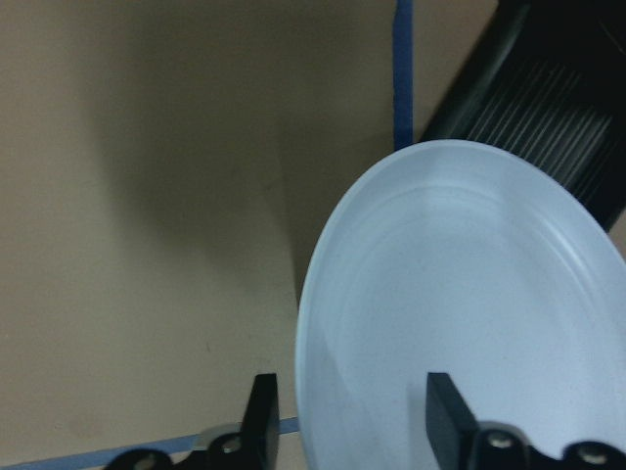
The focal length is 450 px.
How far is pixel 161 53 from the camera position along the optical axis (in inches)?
7.65

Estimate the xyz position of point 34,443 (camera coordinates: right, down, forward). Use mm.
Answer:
(-146, 107, 234)

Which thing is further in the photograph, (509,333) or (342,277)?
(509,333)

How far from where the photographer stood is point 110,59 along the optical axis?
0.628 feet

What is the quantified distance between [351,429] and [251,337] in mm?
87

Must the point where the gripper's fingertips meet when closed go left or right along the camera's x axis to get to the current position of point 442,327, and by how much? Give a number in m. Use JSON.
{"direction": "right", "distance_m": 0.044}

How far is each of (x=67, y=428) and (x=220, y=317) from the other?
99mm

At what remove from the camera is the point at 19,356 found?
22.0 centimetres

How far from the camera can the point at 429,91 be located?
0.219 m

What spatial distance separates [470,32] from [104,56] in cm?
16.6

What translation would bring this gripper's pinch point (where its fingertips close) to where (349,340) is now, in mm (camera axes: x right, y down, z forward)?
(1, -17, 16)

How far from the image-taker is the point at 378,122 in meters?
0.219

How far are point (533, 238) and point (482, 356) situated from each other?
6.2 centimetres

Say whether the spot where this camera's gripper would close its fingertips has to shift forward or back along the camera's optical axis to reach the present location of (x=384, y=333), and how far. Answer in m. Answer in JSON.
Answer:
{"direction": "forward", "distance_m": 0.026}

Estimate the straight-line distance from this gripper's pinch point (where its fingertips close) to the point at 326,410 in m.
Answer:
0.010

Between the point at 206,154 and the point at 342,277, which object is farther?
the point at 206,154

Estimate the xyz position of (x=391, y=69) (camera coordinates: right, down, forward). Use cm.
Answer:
(3.6, -7.9, 21.3)

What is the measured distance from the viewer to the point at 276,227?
8.86 inches

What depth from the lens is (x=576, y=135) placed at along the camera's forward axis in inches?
8.81

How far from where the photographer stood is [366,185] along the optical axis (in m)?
0.166

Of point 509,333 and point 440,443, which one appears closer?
point 440,443

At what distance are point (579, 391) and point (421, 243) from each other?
0.368 ft

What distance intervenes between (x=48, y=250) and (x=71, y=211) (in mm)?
22

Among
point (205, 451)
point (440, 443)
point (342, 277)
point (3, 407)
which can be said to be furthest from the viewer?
point (3, 407)

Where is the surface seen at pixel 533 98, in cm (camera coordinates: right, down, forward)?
(10.3, -6.5, 21.4)

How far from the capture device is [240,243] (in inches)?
8.81

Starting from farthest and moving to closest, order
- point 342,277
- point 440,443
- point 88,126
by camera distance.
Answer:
point 88,126, point 342,277, point 440,443
